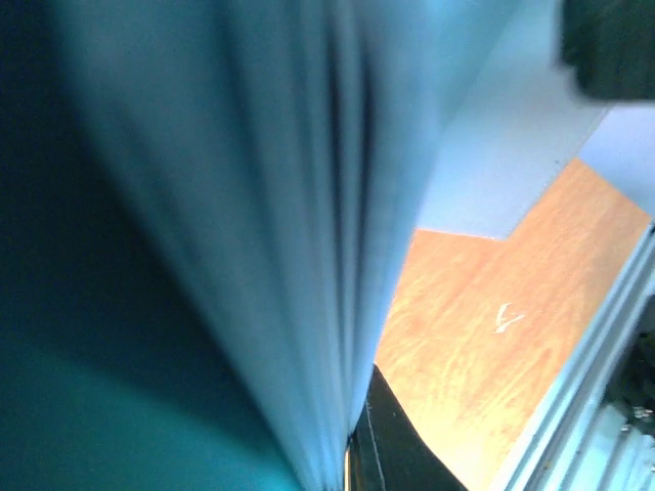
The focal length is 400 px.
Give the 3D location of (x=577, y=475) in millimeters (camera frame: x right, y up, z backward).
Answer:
(239, -219, -374)

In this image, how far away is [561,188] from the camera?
60.0cm

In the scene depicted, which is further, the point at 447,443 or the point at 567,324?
the point at 567,324

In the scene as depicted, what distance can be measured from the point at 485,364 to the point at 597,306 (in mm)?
197

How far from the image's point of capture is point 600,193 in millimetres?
620

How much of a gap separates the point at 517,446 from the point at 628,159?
1.730 ft

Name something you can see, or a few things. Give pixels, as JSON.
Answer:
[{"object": "holder", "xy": [205, 256]}]

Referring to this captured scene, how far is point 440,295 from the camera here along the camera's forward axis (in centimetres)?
44.2

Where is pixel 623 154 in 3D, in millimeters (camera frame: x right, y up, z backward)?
(487, 142, -645)

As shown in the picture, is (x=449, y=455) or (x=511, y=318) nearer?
(x=449, y=455)

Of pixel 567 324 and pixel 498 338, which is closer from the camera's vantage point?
pixel 498 338

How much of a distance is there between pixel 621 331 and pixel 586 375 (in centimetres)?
9.5

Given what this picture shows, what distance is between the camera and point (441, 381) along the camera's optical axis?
15.34 inches

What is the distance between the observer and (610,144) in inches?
25.62

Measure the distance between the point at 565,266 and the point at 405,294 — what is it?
24.2 cm

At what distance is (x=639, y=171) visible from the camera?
0.64m

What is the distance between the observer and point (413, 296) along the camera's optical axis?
43.2cm

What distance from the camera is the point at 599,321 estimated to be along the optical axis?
18.95 inches
